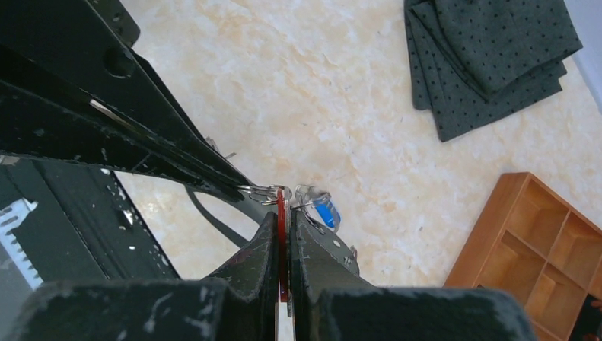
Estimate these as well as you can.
Prompt: Say the depth of the surface at 201,215. [centimetres] Tell me briefly.
Response: 39.8 centimetres, roughly.

Prompt: Estimate depth: the surface at 563,119. [centimetres] Tell me briefly.
Response: 54.5 centimetres, roughly.

Prompt: Compare the depth of the surface at 547,121 and the surface at 204,13. Which is farther? Answer in a sentence.
Response: The surface at 547,121 sits farther back.

Prompt: Can you tell how far the surface at 202,246 is from the camera? [centimetres] Tell me briefly.
Response: Looks like 39.7 centimetres.

